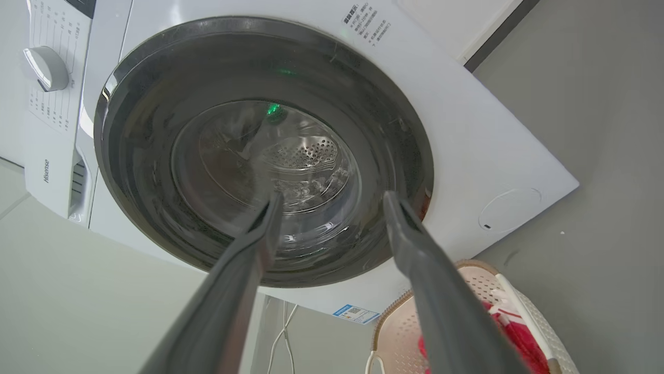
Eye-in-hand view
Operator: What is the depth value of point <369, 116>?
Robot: 0.324 m
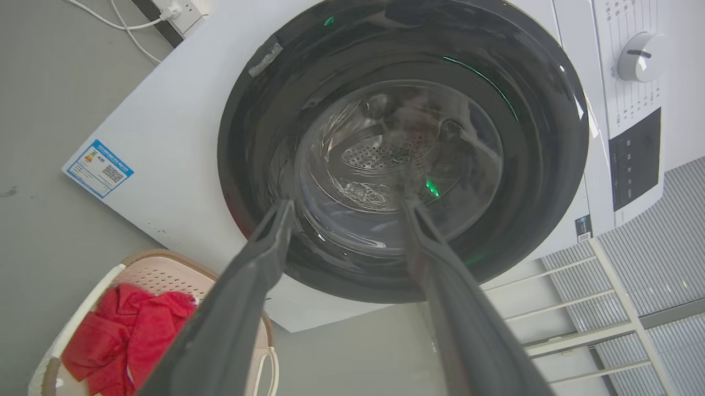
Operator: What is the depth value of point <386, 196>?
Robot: 0.476 m
